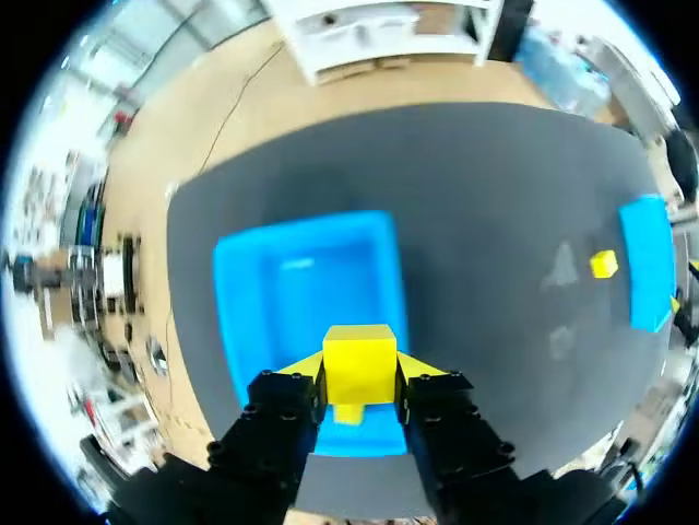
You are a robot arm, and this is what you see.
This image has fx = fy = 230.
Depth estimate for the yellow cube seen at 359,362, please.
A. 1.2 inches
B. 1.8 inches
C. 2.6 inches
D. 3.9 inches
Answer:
D.
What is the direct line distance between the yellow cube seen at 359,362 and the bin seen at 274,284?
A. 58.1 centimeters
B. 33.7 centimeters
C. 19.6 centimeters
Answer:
C.
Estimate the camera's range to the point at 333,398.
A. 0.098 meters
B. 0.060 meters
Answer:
A.
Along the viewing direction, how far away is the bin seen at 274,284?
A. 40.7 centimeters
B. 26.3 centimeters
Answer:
B.
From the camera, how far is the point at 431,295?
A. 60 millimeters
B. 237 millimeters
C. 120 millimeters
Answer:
B.
